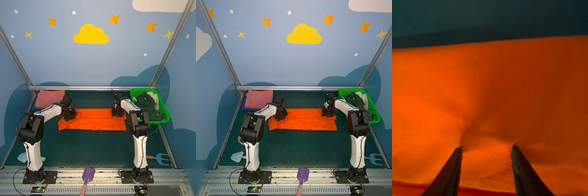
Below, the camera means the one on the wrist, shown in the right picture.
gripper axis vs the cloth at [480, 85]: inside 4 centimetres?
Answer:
no
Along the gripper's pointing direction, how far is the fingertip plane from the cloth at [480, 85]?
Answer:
approx. 1.2 centimetres
